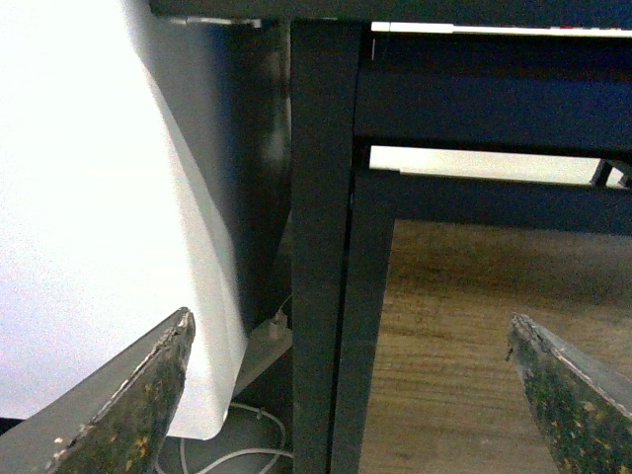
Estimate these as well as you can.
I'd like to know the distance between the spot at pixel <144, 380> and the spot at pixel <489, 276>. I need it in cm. approximately 27.0 centimeters
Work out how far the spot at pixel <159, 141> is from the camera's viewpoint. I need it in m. approximately 0.227 meters
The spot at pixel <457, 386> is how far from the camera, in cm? approximately 36.1 centimeters
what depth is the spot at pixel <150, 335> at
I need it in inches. approximately 3.3 inches
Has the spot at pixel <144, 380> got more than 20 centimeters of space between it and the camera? no
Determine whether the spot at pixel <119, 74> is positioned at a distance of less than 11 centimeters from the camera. no
